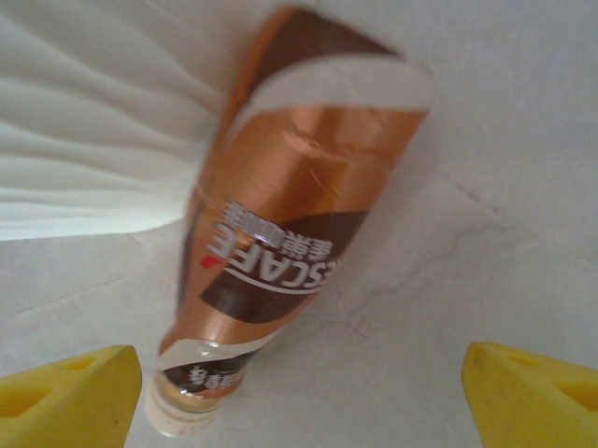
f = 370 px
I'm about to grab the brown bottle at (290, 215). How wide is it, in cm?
5.1 centimeters

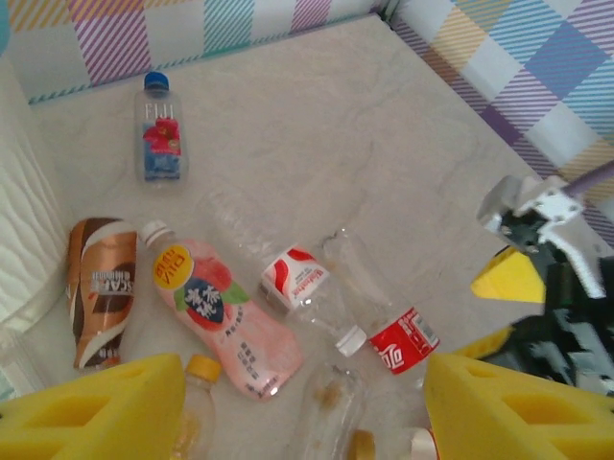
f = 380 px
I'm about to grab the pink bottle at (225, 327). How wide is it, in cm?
6.0 centimeters

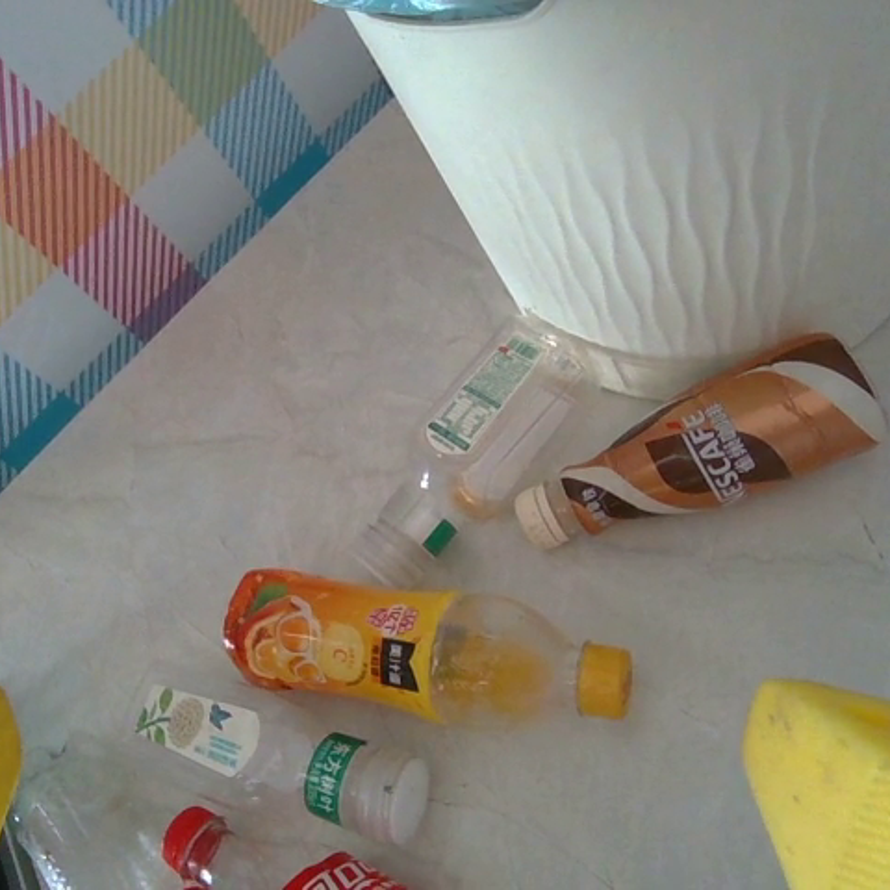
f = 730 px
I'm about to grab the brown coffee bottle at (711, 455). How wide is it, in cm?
5.1 centimeters

